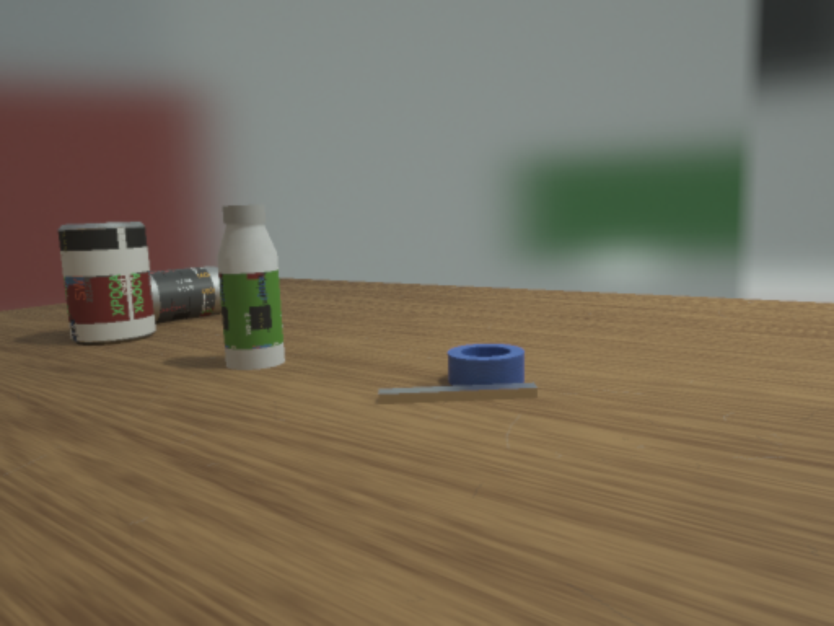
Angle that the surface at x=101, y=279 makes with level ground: 90 deg
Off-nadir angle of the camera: 81 deg
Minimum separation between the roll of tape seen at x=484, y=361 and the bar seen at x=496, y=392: 0.008m
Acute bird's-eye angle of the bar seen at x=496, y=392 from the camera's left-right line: 1 deg
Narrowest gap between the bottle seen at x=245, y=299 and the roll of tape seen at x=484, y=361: 0.138m
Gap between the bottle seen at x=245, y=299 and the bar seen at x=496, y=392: 0.127m
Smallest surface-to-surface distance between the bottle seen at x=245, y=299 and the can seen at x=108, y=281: 0.156m
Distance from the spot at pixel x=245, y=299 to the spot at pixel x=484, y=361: 0.184m
